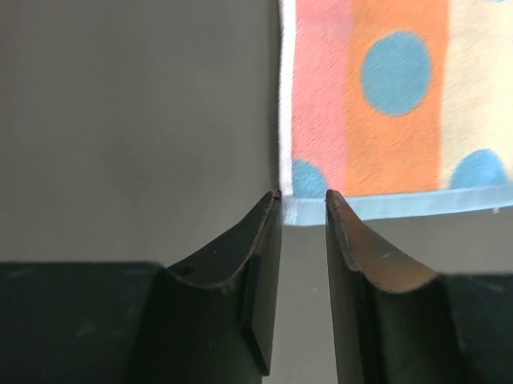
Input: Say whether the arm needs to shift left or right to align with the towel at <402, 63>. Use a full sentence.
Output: Compared with the jaws, the towel at <402, 63> is off to the right.
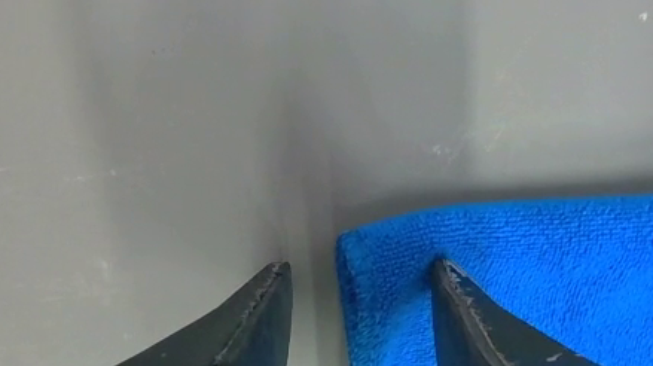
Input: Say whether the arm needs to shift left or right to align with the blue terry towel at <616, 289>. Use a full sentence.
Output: Compared with the jaws, the blue terry towel at <616, 289> is off to the right.
